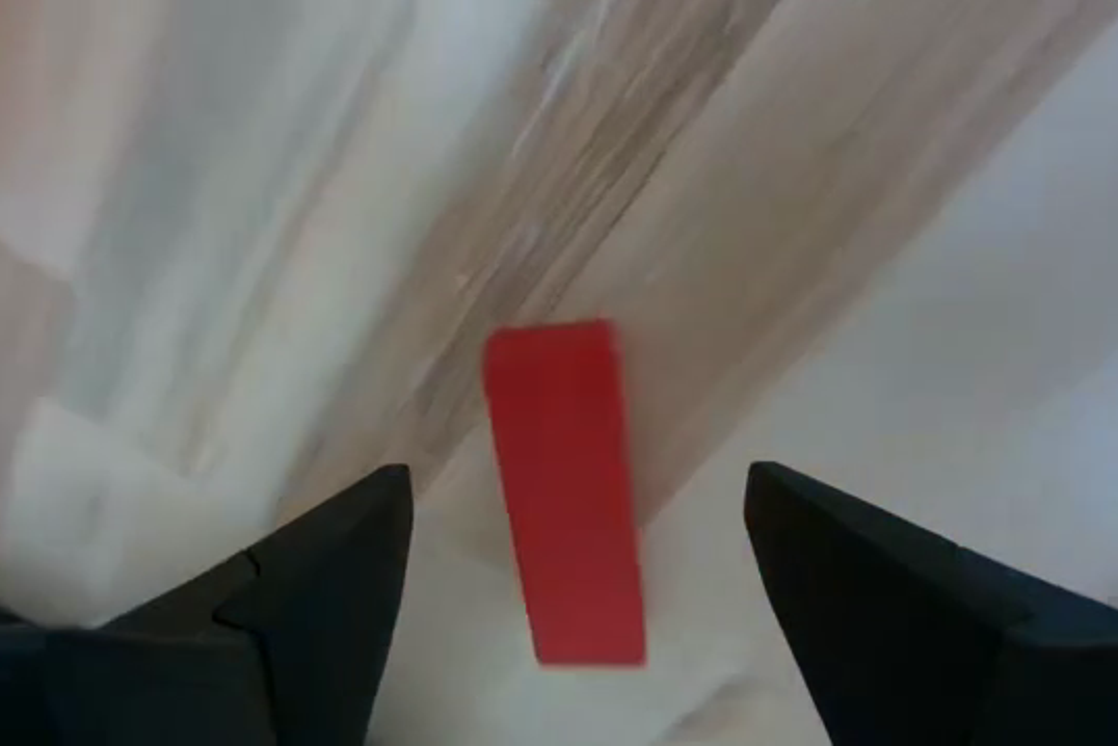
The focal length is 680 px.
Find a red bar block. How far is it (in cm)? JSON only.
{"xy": [560, 493], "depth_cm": 13.4}
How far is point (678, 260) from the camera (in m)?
0.126
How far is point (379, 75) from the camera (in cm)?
11.9
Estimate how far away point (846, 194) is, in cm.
11.7
